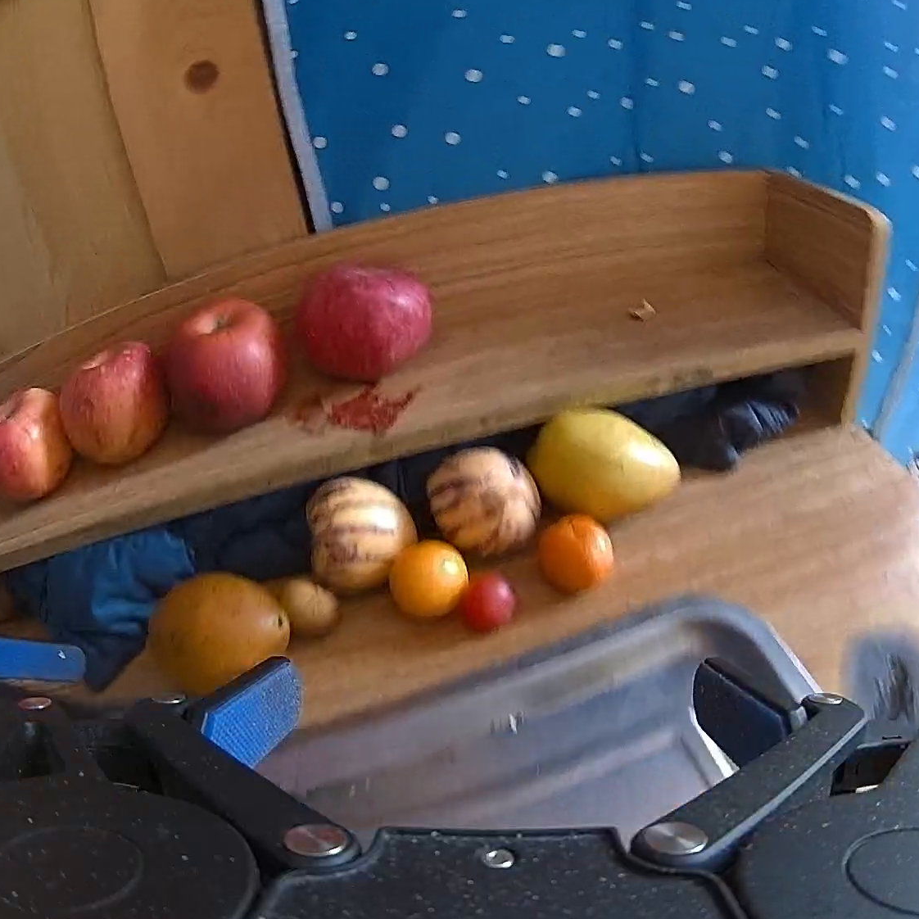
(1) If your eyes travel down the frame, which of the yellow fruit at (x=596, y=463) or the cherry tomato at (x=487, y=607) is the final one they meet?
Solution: The cherry tomato
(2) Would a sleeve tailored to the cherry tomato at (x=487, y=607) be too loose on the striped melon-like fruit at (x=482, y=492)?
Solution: No
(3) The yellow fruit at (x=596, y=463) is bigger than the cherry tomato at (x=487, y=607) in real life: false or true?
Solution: True
